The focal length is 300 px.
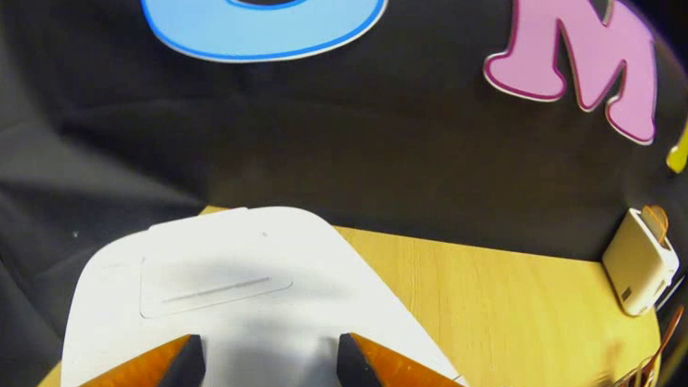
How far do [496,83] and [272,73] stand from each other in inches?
10.47

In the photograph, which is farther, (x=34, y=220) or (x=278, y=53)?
(x=34, y=220)

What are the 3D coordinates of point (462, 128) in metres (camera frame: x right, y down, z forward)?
(0.155, -0.095, 0.356)

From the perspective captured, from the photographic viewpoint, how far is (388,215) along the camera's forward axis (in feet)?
1.62

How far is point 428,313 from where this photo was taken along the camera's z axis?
0.40 m

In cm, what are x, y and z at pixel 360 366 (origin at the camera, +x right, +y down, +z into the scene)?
(1.2, 8.8, 11.5)

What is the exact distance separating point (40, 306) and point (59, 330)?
0.09 m

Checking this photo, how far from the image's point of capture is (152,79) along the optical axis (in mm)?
323

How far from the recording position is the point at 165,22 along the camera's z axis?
0.27 meters

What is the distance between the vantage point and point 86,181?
1.396ft

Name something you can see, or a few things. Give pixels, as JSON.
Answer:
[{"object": "toaster", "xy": [639, 261]}, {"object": "rice cooker", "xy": [244, 289]}]

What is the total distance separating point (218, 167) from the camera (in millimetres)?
452

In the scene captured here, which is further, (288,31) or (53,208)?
(53,208)

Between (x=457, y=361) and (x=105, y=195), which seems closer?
(x=457, y=361)

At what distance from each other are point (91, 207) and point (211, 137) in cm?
34.9

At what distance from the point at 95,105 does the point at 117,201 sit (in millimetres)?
244

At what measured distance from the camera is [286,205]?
1.672 ft

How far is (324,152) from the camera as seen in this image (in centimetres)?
40.7
